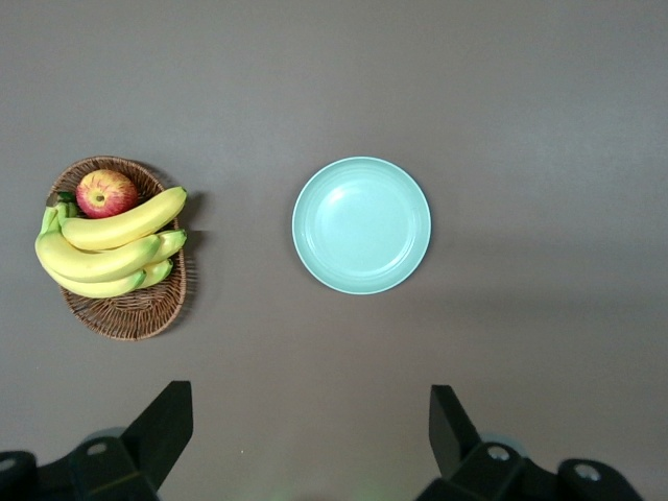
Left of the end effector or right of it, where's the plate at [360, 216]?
Right.
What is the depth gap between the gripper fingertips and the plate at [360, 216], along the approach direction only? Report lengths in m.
0.440 m.
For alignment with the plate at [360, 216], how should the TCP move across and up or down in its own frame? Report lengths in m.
Right by 0.044 m; up by 0.080 m.
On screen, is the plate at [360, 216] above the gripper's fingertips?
Yes.
